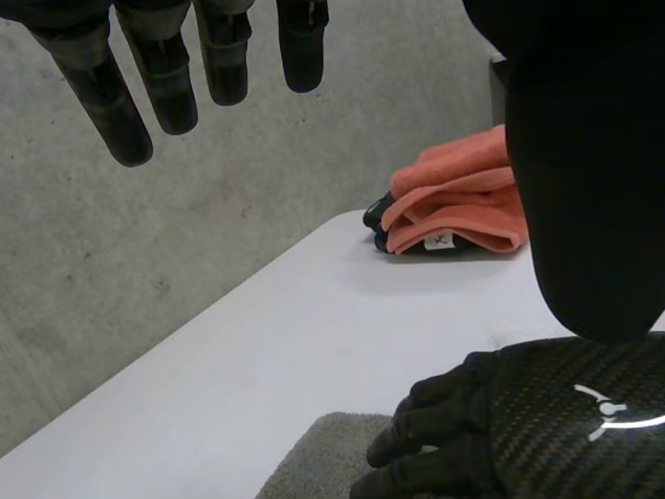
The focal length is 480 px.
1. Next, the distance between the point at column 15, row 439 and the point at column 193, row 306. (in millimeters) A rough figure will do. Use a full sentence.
The vector from the point at column 15, row 439 to the point at column 193, row 306 has a length of 300 mm.
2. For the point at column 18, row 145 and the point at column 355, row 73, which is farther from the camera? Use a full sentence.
Given the point at column 18, row 145 and the point at column 355, row 73, the farther one from the lens is the point at column 355, row 73.
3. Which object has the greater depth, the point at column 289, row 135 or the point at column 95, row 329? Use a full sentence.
When the point at column 289, row 135 and the point at column 95, row 329 are compared by camera distance, the farther is the point at column 289, row 135.
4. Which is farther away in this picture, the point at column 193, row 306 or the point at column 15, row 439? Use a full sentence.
Depth comparison of the point at column 193, row 306 and the point at column 15, row 439: the farther is the point at column 193, row 306.
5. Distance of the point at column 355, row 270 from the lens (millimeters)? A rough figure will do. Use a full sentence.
The estimated depth of the point at column 355, row 270 from the camera is 709 mm.
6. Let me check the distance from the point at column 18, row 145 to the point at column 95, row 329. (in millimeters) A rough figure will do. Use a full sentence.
The distance of the point at column 18, row 145 from the point at column 95, row 329 is about 260 mm.
